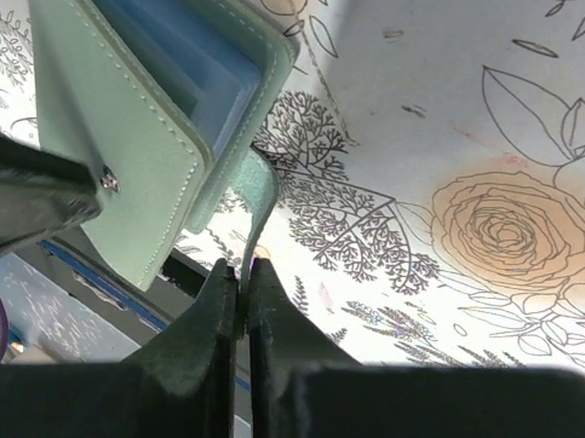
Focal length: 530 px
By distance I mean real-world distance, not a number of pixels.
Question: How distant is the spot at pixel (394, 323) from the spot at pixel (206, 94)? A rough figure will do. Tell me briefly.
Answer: Just about 10 cm.

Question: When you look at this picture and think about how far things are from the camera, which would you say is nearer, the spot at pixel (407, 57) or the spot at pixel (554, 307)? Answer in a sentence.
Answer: Pretty sure it's the spot at pixel (407, 57).

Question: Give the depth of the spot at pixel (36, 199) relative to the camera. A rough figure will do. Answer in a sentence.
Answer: Its depth is about 13 cm.

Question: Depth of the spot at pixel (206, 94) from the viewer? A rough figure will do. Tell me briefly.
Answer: About 13 cm from the camera.

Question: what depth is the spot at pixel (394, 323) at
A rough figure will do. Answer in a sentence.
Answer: Its depth is about 18 cm.

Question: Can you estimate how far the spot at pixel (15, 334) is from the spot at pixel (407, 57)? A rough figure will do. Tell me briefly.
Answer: Straight line: 68 cm.

